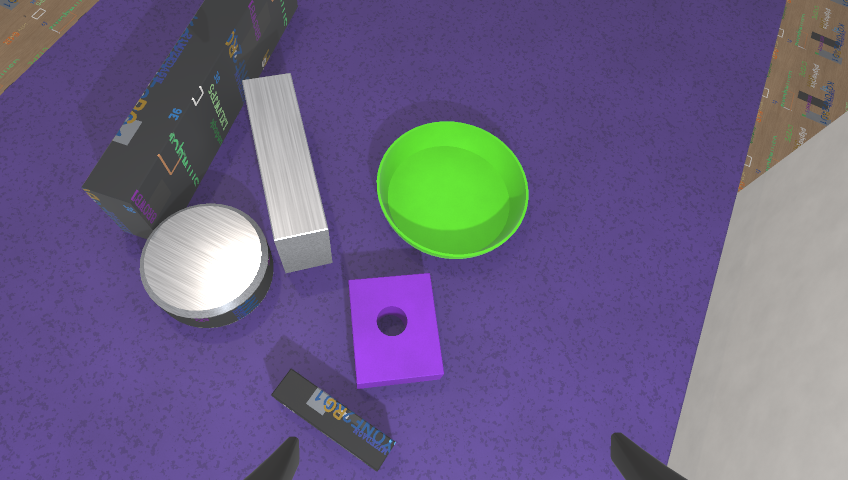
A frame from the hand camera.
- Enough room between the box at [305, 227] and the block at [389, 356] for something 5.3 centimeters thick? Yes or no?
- no
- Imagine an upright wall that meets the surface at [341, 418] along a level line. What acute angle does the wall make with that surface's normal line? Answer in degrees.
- 0°
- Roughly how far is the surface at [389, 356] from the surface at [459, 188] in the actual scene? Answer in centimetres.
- 15.6 centimeters
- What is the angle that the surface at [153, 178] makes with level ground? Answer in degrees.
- 90°
